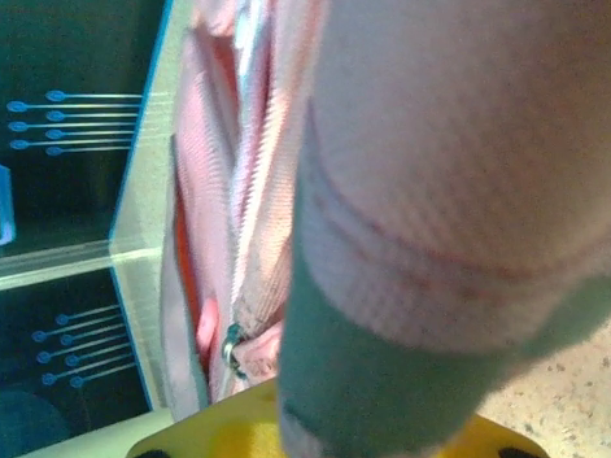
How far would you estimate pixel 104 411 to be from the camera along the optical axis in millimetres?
859

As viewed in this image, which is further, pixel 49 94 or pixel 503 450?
pixel 49 94

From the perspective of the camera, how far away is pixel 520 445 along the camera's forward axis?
63mm

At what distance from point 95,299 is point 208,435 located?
94.1cm

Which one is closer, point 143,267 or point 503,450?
point 503,450

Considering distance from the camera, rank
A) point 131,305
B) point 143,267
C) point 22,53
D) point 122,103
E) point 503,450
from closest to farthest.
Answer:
point 503,450
point 22,53
point 122,103
point 143,267
point 131,305

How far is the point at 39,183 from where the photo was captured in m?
0.727

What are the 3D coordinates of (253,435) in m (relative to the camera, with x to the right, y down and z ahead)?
(-0.007, 0.029, 0.073)

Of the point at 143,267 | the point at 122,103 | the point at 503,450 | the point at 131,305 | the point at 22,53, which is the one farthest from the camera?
the point at 131,305

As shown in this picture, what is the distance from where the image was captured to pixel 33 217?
0.802 metres

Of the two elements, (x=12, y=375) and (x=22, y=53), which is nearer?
(x=22, y=53)

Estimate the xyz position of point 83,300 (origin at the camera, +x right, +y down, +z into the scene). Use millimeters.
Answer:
(-394, 126, 922)

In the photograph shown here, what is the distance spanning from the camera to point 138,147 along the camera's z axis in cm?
64.7

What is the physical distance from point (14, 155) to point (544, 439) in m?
0.672

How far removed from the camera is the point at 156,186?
23.88 inches

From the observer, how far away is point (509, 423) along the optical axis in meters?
0.219

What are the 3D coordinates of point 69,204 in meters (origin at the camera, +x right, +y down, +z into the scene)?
(-0.370, -0.039, 0.807)

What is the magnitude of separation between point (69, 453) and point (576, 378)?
0.588 m

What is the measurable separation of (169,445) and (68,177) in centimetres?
75.5

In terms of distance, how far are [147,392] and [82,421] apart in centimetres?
10.9

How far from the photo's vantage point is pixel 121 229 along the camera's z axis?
80.4 centimetres

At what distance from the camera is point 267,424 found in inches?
2.87

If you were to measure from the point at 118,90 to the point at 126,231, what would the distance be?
241mm
